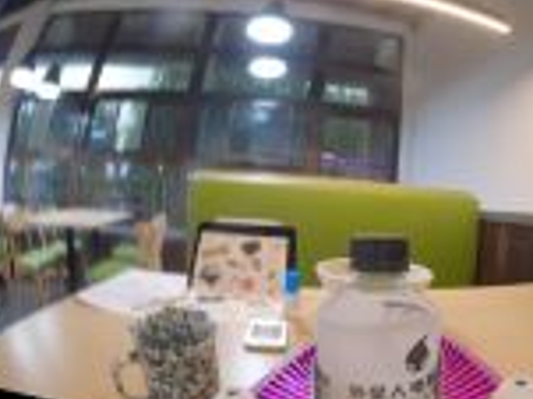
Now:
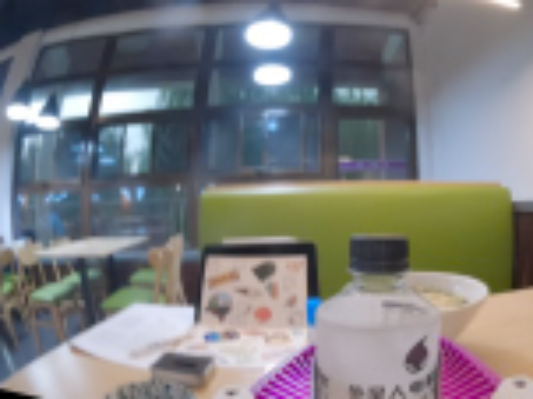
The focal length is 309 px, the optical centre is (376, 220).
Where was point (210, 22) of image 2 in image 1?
[213, 9]
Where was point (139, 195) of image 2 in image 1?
[122, 172]
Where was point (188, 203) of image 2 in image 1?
[174, 183]
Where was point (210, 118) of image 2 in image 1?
[202, 103]
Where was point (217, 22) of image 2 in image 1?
[220, 10]
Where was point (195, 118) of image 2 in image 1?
[189, 101]
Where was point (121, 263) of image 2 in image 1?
[105, 236]
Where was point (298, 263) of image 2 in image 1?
[280, 243]
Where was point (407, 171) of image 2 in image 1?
[387, 172]
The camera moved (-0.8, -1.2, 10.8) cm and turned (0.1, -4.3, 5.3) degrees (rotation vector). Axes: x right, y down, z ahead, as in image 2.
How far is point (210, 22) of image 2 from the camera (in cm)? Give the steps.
In image 1: (213, 9)
Lens distortion: too large to triangulate
Estimated depth: about 237.0 cm
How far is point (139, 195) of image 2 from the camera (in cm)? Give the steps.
In image 1: (122, 172)
Lens distortion: too large to triangulate
Estimated depth: about 237.9 cm
